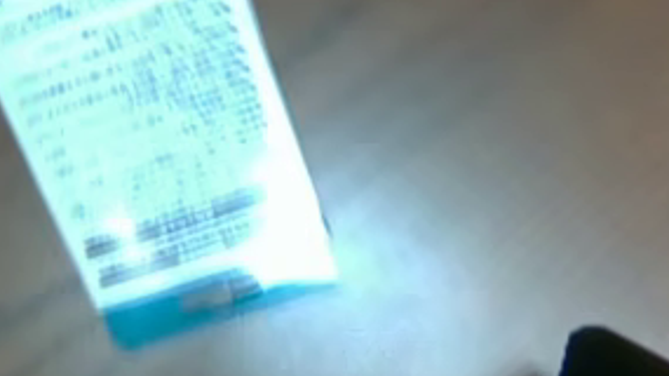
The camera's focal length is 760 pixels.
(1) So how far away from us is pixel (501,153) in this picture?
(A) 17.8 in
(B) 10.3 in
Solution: B
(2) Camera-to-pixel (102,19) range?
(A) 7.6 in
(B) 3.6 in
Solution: A
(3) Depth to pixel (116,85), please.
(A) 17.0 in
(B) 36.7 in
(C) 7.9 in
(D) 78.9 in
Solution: C
